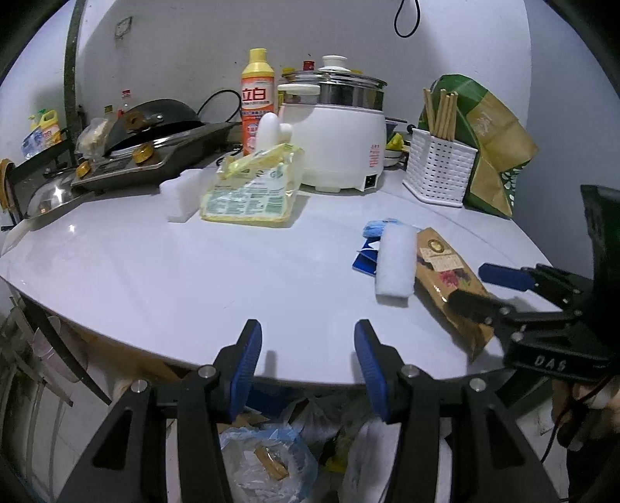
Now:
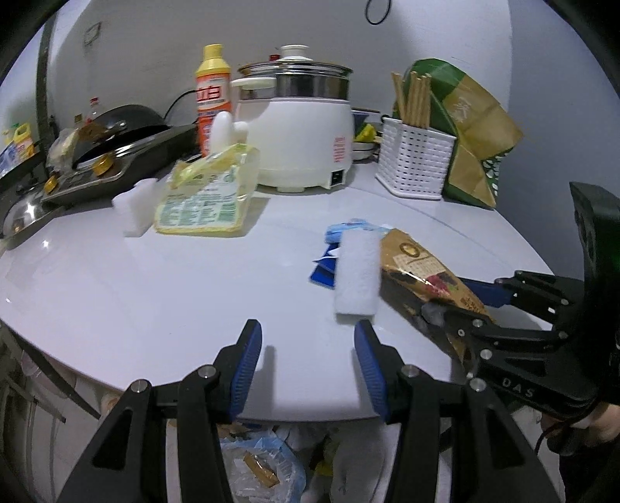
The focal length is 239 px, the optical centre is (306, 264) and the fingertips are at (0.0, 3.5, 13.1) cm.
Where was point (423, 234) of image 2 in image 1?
[447, 236]
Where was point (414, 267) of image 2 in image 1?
[433, 262]
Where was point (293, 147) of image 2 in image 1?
[334, 151]
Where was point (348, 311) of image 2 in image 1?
[389, 292]
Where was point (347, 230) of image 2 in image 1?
[387, 225]
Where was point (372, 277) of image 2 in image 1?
[411, 264]
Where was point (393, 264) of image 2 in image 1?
[422, 256]
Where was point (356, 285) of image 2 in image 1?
[397, 270]
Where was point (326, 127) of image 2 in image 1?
[363, 134]
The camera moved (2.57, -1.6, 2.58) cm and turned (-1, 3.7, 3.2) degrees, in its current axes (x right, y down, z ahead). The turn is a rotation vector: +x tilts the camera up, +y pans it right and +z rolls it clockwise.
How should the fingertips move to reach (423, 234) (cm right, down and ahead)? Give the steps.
Same point in image 1: (447, 236)
Lens distortion: too large to triangulate
Estimated depth ≈ 26.2 cm
Right of the camera ≈ 14.2 cm
Down from the camera ≈ -3.6 cm
From the fingertips = (right, down, depth) - fingertips = (14.2, -3.6, 26.2) - (0.0, 3.5, 13.1) = (14.2, -7.1, 13.1) cm
Would closing now pinch that exact spot? no
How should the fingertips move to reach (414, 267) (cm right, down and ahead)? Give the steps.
Same point in image 1: (433, 262)
Lens distortion: too large to triangulate
Estimated depth ≈ 16.0 cm
Right of the camera ≈ 7.8 cm
Down from the camera ≈ 0.3 cm
From the fingertips = (right, down, depth) - fingertips = (7.8, 0.3, 16.0) - (0.0, 3.5, 13.1) = (7.8, -3.2, 2.9) cm
Would closing now pinch that exact spot? no
